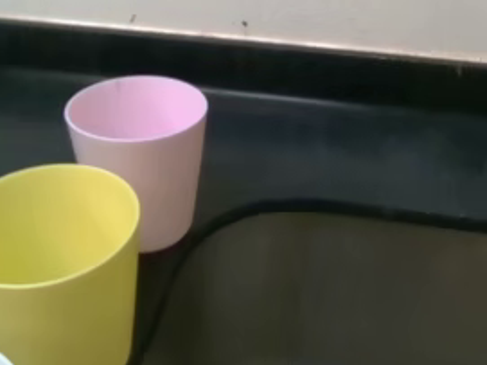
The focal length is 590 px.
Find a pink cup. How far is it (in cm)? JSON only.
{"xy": [137, 115], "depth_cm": 36.2}
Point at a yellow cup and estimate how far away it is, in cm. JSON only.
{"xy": [40, 241], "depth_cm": 27.1}
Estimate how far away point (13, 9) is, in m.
0.529
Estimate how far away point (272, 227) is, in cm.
38.4
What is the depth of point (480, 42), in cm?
47.9
